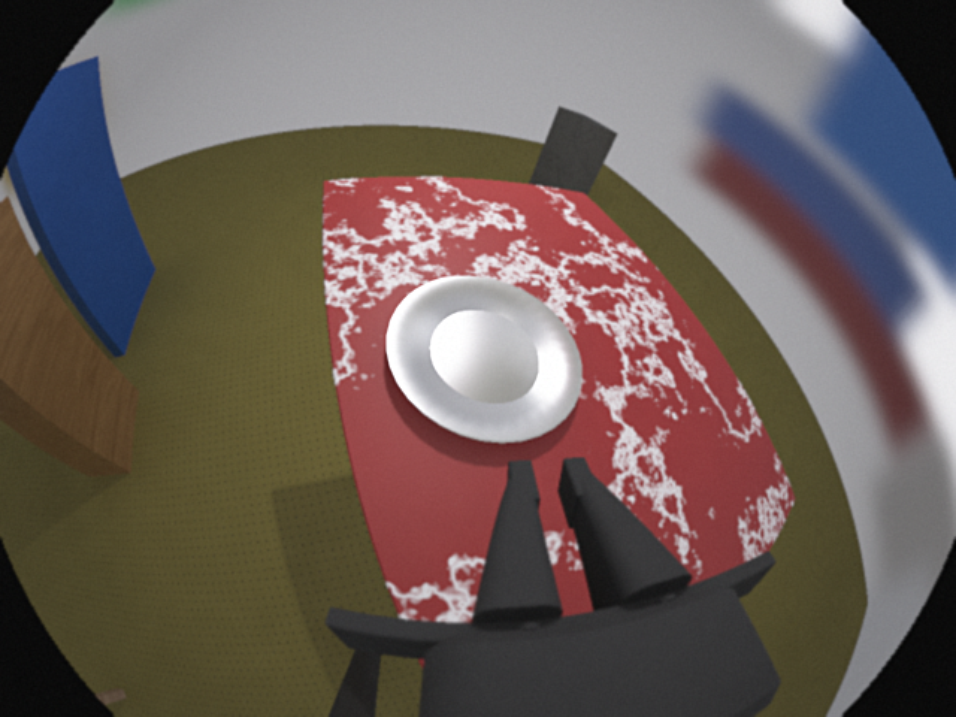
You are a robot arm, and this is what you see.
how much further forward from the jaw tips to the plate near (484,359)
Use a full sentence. Projected onto the approach axis, the distance from the fingertips to the plate comes to 0.226 m.
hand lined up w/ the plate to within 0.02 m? No.
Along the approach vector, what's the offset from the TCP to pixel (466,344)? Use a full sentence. Projected onto the approach axis, the distance from the fingertips to pixel (466,344) comes to 0.237 m.
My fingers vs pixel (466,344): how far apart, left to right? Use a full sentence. The lateral shift required before the jaws line up with pixel (466,344) is 0.038 m left.
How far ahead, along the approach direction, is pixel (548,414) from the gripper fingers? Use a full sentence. Depth-wise, along the approach, pixel (548,414) lies in front of the fingers by 0.174 m.
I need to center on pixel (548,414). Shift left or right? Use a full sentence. To center on pixel (548,414), the arm must translate right.
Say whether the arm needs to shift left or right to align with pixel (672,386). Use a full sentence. Pixel (672,386) is positioned to the gripper's right.
